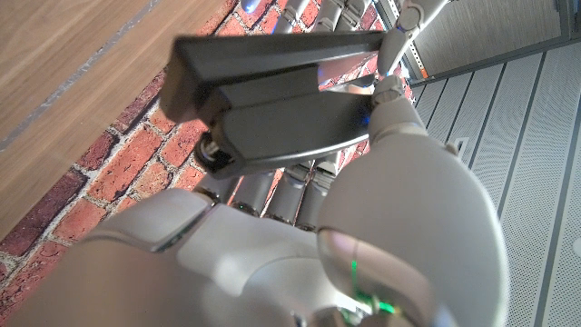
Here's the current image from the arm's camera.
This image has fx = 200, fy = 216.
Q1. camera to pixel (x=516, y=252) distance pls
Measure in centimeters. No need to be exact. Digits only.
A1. 99

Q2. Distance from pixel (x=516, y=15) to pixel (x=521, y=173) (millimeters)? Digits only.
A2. 1087

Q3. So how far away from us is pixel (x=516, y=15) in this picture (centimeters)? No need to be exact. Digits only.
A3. 142

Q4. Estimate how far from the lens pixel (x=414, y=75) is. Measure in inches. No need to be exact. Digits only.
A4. 83

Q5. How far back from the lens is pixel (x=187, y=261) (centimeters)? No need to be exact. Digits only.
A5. 6

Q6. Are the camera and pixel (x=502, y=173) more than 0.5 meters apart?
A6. Yep.

